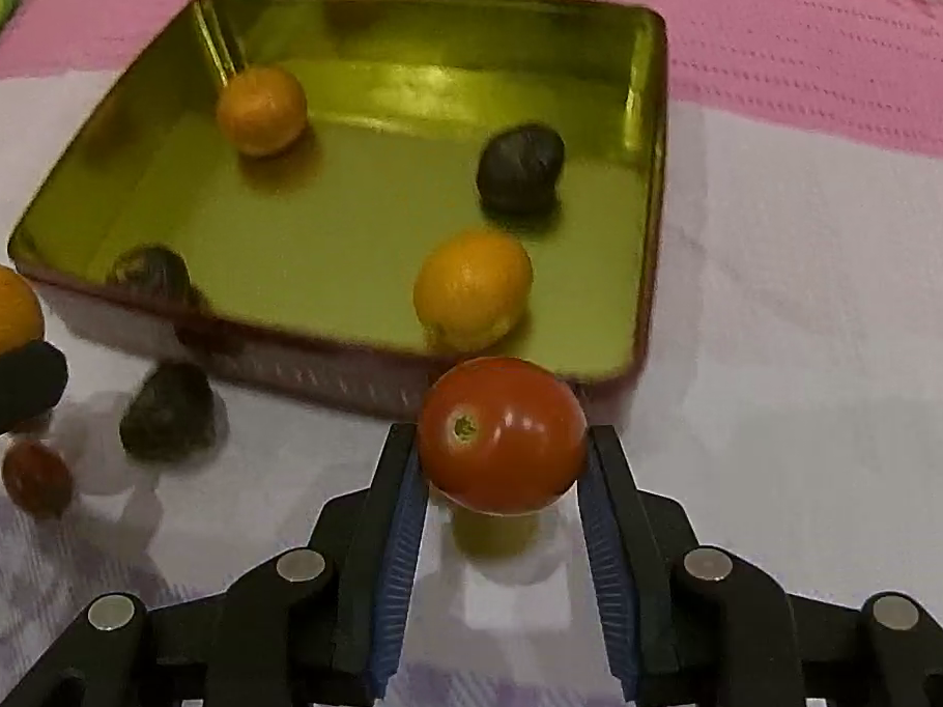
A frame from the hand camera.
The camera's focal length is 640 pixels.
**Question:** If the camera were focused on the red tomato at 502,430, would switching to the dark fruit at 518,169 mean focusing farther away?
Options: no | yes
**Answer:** yes

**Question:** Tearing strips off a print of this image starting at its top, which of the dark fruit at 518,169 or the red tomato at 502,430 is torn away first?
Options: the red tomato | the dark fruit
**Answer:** the dark fruit

